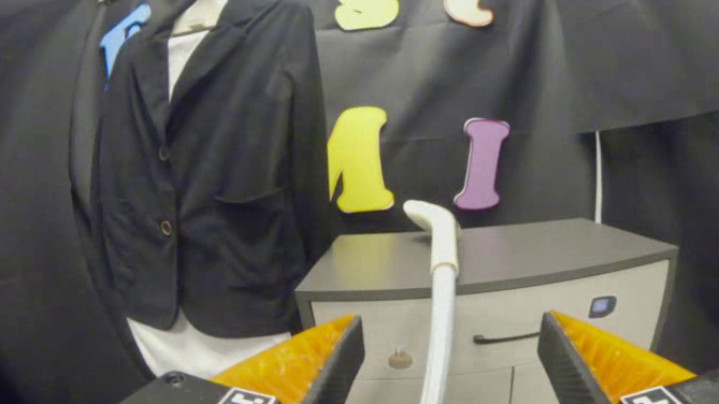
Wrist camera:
camera to the spot at pixel (511, 117) distance pls
Give it in inches. A rough figure will do. Format: JSON
Answer: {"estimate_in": 37}
camera to the spot at pixel (335, 188) distance pls
Give it in inches. A rough figure will do. Format: JSON
Answer: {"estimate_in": 38}
Is the spot at pixel (306, 59) nearer to the camera than the spot at pixel (469, 85), or the other way round? Format: JSON
Answer: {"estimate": "spot at pixel (306, 59)"}
Looking at this photo, what's the depth of the spot at pixel (276, 38), in inches? A rough figure will do. Format: JSON
Answer: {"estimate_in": 20}
Compared with the spot at pixel (541, 256), is the spot at pixel (289, 386) farther from the camera? Format: JSON
Answer: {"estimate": false}
Between the spot at pixel (289, 386) and the spot at pixel (335, 188), how far is it, in inches? A rough figure will do. Format: JSON
Answer: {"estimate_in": 35}
Could you tell me how far apart the spot at pixel (469, 85) and the spot at pixel (276, 38) really are, in inches? A rough figure will do. Format: JSON
Answer: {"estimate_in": 25}
Between the spot at pixel (541, 256) and the spot at pixel (511, 117), how far is it, in inches? A rough figure will do. Format: JSON
Answer: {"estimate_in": 26}
